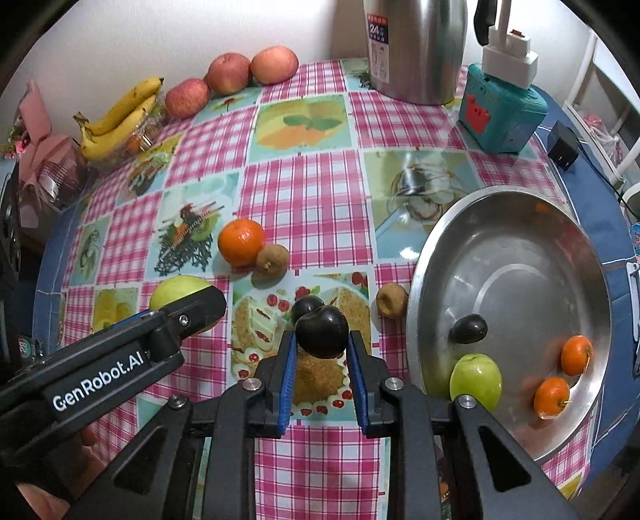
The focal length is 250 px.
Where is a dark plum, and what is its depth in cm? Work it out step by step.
Pixel: (322, 331)
Edges: (295, 334), (348, 330)
Span in pixels = √((348 − 295)² + (334 − 330)²) = 53 px
Physical span ≈ 2.5 cm
Depth = focal length × physical span / span in pixels = 250 × 2.5 / 53 = 11.8 cm
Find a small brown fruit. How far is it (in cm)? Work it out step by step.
Pixel: (391, 300)
Edges: (391, 283), (391, 319)
Span in pixels = 319 − 283 = 36 px
Physical span ≈ 2.4 cm
Depth = focal length × physical span / span in pixels = 250 × 2.4 / 36 = 16.7 cm
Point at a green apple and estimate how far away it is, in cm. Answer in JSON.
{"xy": [476, 381], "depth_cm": 12.0}
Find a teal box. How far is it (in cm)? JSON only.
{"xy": [500, 112], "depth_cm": 14.4}
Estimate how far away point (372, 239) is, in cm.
19.4
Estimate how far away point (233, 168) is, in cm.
24.4
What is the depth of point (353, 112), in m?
0.24
